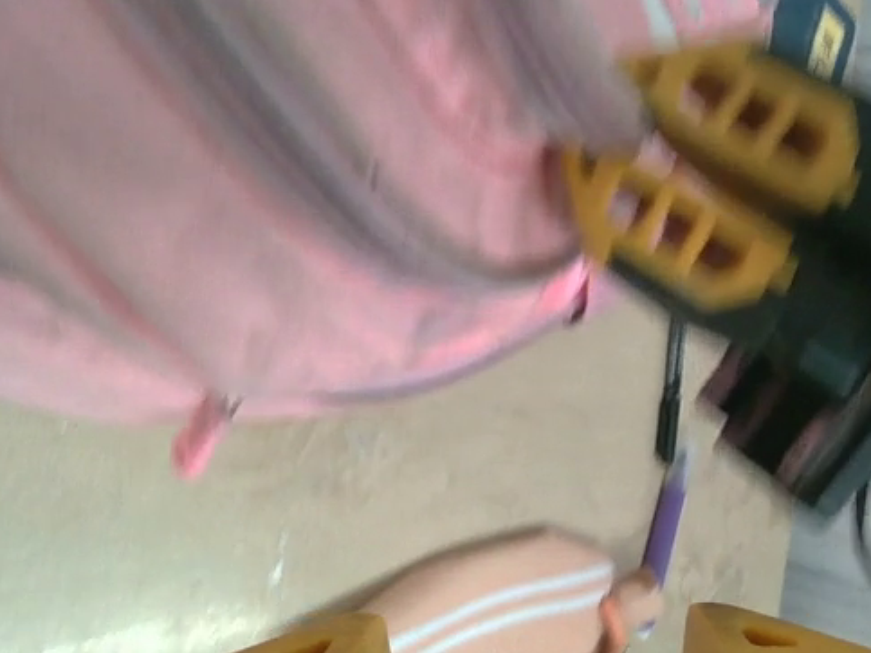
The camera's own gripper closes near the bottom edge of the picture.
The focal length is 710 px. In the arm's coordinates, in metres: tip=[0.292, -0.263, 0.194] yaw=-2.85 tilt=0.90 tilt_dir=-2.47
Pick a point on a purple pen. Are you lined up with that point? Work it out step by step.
Purple pen: at (662, 518)
Where the gripper would land if it went straight down: (76, 433)
Error right in the picture ~ 0.328 m
Error up in the picture ~ -0.115 m
Picture right, in the arm's axes = (cos(yaw), sin(yaw)) = (cos(-2.85), sin(-2.85)) = (-0.958, -0.287)
Picture up, in the arm's axes = (-sin(yaw), cos(yaw)) = (0.287, -0.958)
Move = error right * picture right + error up * picture up = 0.328 * (-0.958, -0.287) + (-0.115) * (0.287, -0.958) = (-0.347, 0.016) m
Target = tip + move = (0.292, -0.263) + (-0.347, 0.016) = (-0.055, -0.247) m
Length of the move = sqrt((-0.347)**2 + 0.016**2) = 0.347 m
Lined up (within 0.02 m)? 0.347 >= 0.02, so no
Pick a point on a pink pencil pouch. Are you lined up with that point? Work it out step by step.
Pink pencil pouch: at (480, 623)
Where the gripper would land if it went straight down: (76, 433)
Error right in the picture ~ 0.162 m
Error up in the picture ~ -0.124 m
Picture right, in the arm's axes = (cos(yaw), sin(yaw)) = (cos(-2.85), sin(-2.85)) = (-0.958, -0.287)
Picture up, in the arm's axes = (-sin(yaw), cos(yaw)) = (0.287, -0.958)
Move = error right * picture right + error up * picture up = 0.162 * (-0.958, -0.287) + (-0.124) * (0.287, -0.958) = (-0.191, 0.072) m
Target = tip + move = (0.292, -0.263) + (-0.191, 0.072) = (0.101, -0.191) m
Length of the move = sqrt((-0.191)**2 + 0.072**2) = 0.204 m
Lined up (within 0.02 m)? 0.204 >= 0.02, so no
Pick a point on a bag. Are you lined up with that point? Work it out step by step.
Bag: at (264, 190)
Where the gripper would land if it went straight down: (76, 433)
Error right in the picture ~ 0.007 m
Error up in the picture ~ 0.064 m
Picture right, in the arm's axes = (cos(yaw), sin(yaw)) = (cos(-2.85), sin(-2.85)) = (-0.958, -0.287)
Picture up, in the arm's axes = (-sin(yaw), cos(yaw)) = (0.287, -0.958)
Move = error right * picture right + error up * picture up = 0.007 * (-0.958, -0.287) + 0.064 * (0.287, -0.958) = (0.012, -0.063) m
Target = tip + move = (0.292, -0.263) + (0.012, -0.063) = (0.304, -0.326) m
Length of the move = sqrt(0.012**2 + (-0.063)**2) = 0.064 m
Lined up (within 0.02 m)? 0.064 >= 0.02, so no
